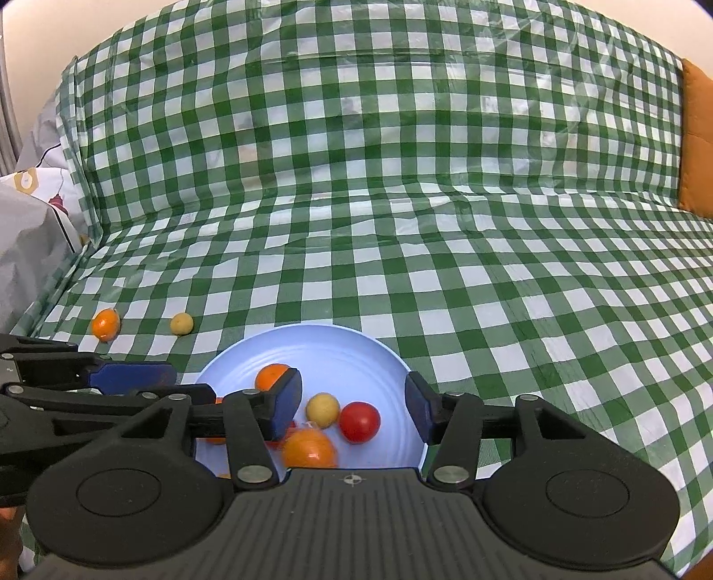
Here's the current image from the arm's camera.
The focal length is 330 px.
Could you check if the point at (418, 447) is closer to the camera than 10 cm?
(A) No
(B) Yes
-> (A) No
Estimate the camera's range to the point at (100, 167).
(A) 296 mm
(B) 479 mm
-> (B) 479 mm
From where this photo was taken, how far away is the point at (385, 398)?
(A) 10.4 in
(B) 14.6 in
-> (A) 10.4 in
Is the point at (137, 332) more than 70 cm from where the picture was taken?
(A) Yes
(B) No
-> (B) No
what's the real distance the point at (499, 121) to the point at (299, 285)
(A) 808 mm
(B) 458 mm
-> (B) 458 mm
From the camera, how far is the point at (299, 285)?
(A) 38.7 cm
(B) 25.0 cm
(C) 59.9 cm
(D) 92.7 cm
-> (A) 38.7 cm
